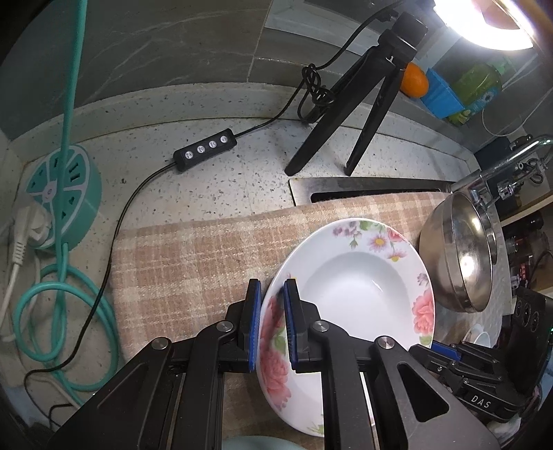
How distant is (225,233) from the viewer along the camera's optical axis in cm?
16.1

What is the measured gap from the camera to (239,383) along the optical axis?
12.7 centimetres

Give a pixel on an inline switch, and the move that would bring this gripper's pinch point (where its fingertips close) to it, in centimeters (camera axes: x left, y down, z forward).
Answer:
(205,148), offset (6.9, -11.8, 6.8)

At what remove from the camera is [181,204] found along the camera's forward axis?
0.620 feet

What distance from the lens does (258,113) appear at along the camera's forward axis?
237 mm

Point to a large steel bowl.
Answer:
(459,252)

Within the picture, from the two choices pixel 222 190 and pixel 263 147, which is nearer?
pixel 222 190

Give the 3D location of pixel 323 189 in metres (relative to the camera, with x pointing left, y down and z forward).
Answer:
(-0.058, -0.047, 0.239)

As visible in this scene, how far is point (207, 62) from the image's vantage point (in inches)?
6.34

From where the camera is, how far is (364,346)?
70 mm

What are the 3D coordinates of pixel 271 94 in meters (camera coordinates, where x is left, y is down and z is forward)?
(0.001, -0.161, 0.217)

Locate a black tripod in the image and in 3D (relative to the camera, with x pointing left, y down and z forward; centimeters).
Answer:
[374, 119], at (-10.1, -10.9, 17.2)

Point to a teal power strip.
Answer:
(59,193)

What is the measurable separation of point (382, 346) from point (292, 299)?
4.9cm

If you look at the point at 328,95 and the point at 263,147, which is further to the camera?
the point at 263,147

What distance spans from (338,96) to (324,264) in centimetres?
14.2

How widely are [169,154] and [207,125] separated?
0.060m

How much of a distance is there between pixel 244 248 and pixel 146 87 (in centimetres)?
20.3

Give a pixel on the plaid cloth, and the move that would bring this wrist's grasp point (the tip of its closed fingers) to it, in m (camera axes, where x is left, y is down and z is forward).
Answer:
[189, 263], offset (0.061, -0.011, 0.016)

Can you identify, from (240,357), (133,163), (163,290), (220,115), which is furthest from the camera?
(220,115)

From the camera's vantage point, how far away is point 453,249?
142 mm

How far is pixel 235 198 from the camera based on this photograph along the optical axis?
0.677 feet
